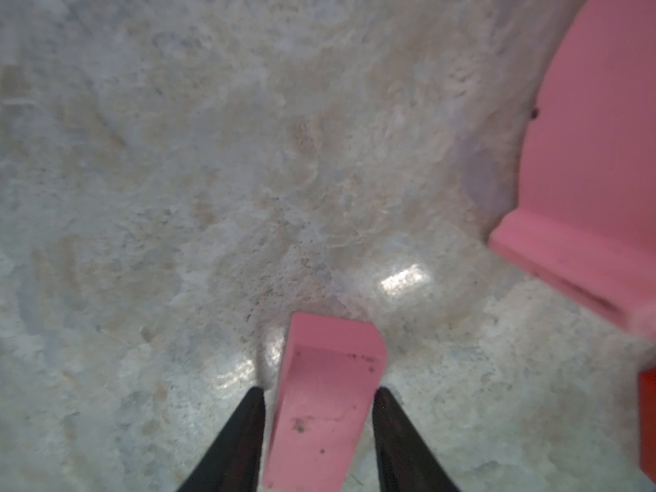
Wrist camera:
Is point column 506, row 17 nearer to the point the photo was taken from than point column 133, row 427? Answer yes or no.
yes
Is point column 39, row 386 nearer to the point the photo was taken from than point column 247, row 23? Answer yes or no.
no
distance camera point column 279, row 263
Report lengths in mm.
88
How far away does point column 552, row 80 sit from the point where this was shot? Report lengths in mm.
70
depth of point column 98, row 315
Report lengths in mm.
88
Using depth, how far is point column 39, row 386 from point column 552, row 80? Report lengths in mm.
182
